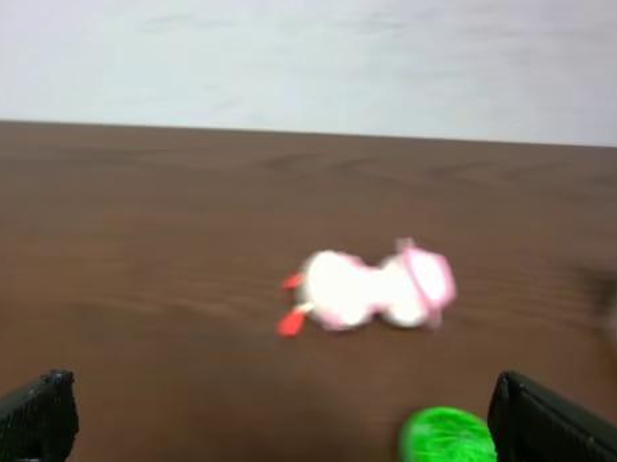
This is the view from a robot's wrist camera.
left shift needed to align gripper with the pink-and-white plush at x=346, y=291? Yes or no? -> no
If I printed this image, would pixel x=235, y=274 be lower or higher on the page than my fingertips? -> In the image, pixel x=235, y=274 appears higher than the fingertips.
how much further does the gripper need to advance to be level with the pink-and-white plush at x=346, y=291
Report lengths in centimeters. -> Close to 18.4 cm.
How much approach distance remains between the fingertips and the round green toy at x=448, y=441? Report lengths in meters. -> The round green toy at x=448, y=441: 0.087 m.
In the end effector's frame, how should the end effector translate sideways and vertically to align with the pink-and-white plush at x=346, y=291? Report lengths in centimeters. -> Shift 4.8 cm right and 9.2 cm down.
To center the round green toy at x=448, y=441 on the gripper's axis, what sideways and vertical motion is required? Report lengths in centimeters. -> The gripper should go 9.1 cm right and 12.2 cm down.
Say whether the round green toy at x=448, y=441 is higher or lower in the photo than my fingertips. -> In the photo, the round green toy at x=448, y=441 appears lower than the fingertips.
